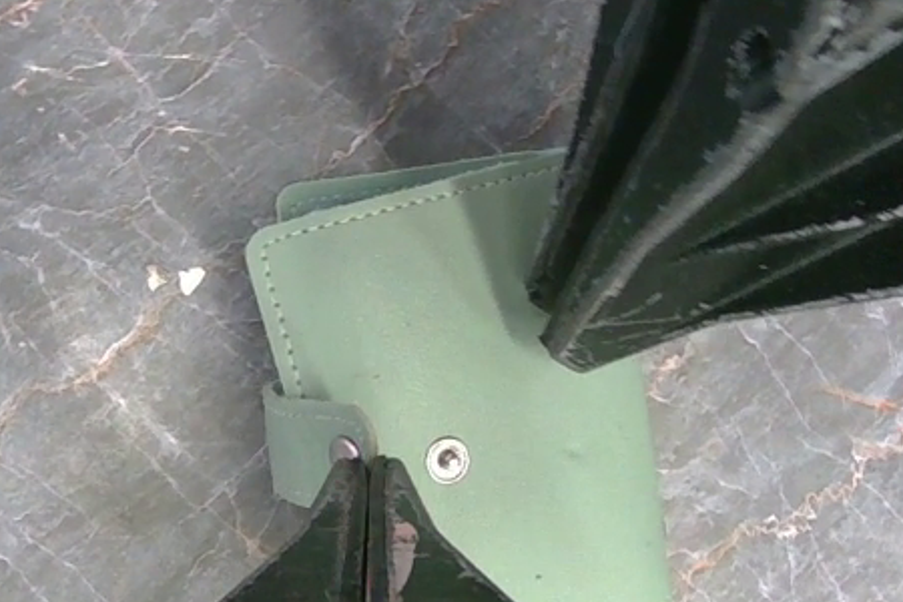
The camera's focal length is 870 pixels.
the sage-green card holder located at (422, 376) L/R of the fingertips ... right
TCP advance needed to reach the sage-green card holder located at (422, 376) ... 26 mm
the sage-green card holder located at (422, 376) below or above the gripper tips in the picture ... above
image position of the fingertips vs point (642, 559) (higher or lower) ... higher
